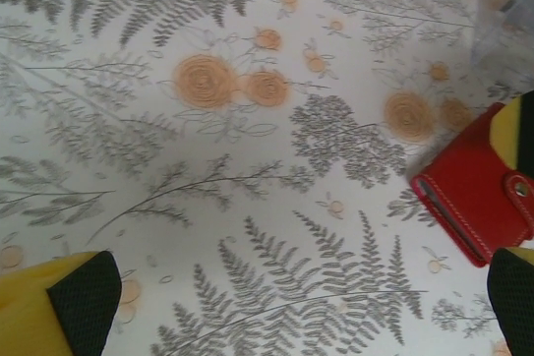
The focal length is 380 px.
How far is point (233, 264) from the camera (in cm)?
21.1
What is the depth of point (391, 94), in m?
0.29
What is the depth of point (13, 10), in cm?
23.3
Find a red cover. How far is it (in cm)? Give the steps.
Pixel: (490, 207)
Edge pixels: (452, 141), (531, 237)
Span in pixels = √((531 - 452)² + (237 - 141)²) = 124 px
Real span ≈ 7.9 cm
Depth = focal length × real span / span in pixels = 380 × 7.9 / 124 = 24.2 cm
